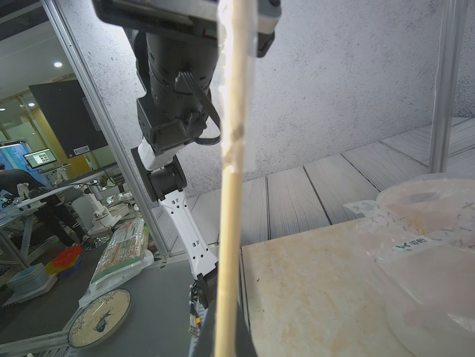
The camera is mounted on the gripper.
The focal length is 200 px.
* **the packaging at [431, 244] lateral offset from the jaws:** right by 9.7 inches
* **forward gap from the jaw tips along the approach axis to the packaging at [431, 244]:** 5.0 inches
